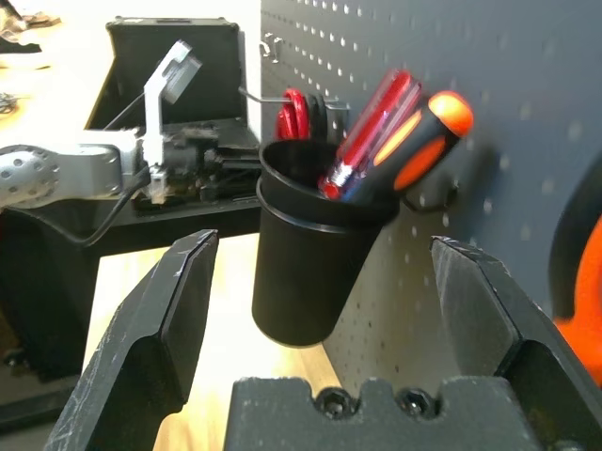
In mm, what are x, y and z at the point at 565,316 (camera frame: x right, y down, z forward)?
(91, 31, 123)

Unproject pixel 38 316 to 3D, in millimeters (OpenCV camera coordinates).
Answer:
(-617, 223, 890)

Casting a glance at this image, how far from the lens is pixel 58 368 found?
1.007m

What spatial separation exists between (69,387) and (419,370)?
1002 millimetres

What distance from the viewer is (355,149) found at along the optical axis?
22.2 centimetres

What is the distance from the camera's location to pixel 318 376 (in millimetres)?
451

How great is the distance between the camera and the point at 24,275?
2.686 ft

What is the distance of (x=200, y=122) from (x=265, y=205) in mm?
1339

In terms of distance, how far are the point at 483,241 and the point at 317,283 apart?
0.306 feet

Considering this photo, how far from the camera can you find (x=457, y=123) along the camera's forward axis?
16.6cm

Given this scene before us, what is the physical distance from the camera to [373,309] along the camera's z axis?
0.337m

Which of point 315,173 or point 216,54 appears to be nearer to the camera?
point 315,173

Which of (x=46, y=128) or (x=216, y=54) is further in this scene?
(x=216, y=54)

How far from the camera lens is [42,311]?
88.7cm

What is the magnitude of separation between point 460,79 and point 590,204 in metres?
0.116

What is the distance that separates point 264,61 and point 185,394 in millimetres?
549

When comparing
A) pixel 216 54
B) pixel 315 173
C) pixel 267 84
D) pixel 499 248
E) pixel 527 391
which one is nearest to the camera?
pixel 527 391

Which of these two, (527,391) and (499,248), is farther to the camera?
(499,248)

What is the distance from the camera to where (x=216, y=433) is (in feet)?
1.272

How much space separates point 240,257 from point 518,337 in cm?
56.9

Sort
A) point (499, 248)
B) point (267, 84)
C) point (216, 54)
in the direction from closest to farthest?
1. point (499, 248)
2. point (267, 84)
3. point (216, 54)

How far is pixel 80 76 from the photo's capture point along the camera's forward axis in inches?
41.71

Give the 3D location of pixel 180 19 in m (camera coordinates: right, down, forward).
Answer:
(-0.423, -0.761, 1.372)
